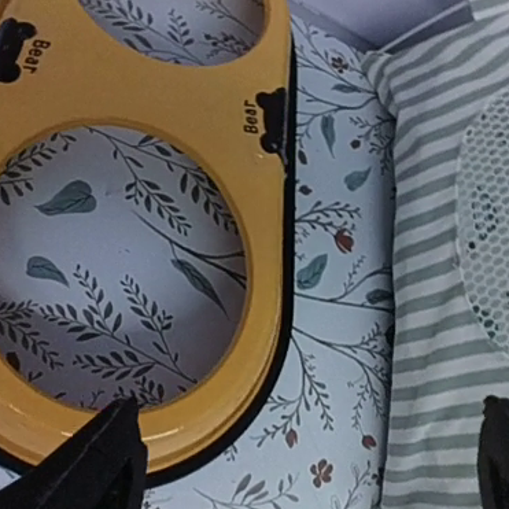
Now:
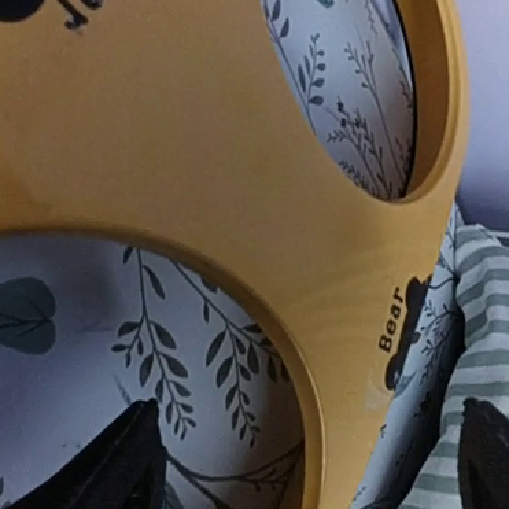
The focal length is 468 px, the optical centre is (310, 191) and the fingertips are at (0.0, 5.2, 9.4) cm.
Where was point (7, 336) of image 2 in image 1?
[74, 209]
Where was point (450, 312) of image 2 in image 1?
[387, 119]
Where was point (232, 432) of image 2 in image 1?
[218, 227]
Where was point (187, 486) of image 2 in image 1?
[202, 264]
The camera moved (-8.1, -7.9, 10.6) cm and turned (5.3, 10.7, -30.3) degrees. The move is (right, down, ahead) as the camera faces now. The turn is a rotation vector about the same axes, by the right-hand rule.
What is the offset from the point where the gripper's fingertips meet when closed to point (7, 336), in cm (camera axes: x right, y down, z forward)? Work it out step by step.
Match in image 1: (74, 209)
Lens distortion: too large to triangulate
Depth: about 8.9 cm
Right of the camera: about -7.0 cm
Down from the camera: about 3.4 cm
From the fingertips = (right, down, depth) - fingertips = (-7.0, 3.4, 8.9) - (0.0, 5.2, 9.4) = (-7.0, -1.8, -0.5) cm
Between the fingers? no
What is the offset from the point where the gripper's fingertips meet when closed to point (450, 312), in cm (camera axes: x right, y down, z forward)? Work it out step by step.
Match in image 1: (387, 119)
Lens distortion: noticeable, but triangulation still works here
Corrected for the turn = (387, 119) rotated by (-5.3, -10.7, 30.3) degrees = (317, 187)
Parallax in x = 317 - 450 = -133 px
Pixels from centre = 317 - 310 = 7 px
Depth = (focal length * move right - pixels from centre * move ahead) / parallax = (468 * (-8.1) - 7 * 10.6) / (-133) = (-3790.8 - 74.2) / (-133) = -3865 / (-133) = 29.1 cm
Right of the camera: about 9.2 cm
Down from the camera: about 7.9 cm
From the fingertips = (right, down, depth) - fingertips = (9.2, 7.9, 29.1) - (0.0, 5.2, 9.4) = (9.2, 2.7, 19.7) cm
Between the fingers? no
